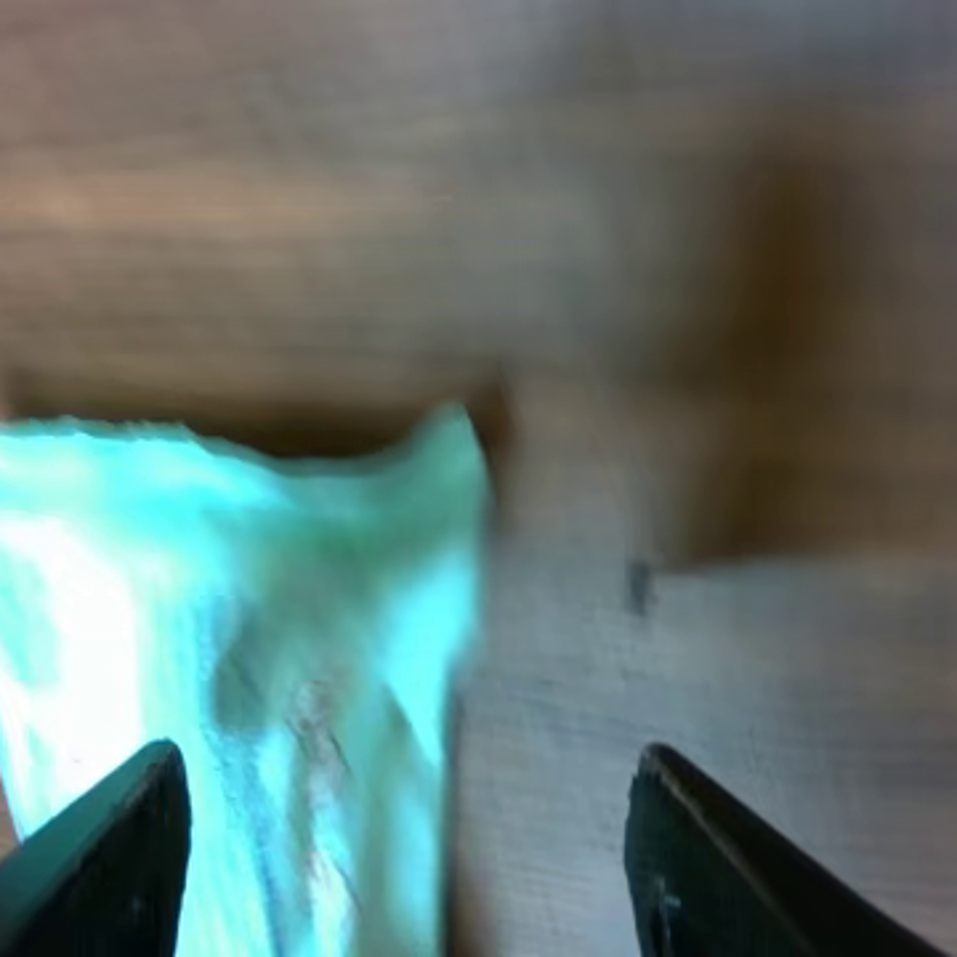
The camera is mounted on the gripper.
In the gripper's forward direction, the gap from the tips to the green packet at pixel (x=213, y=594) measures 37 mm.
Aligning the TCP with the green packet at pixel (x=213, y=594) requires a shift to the left.
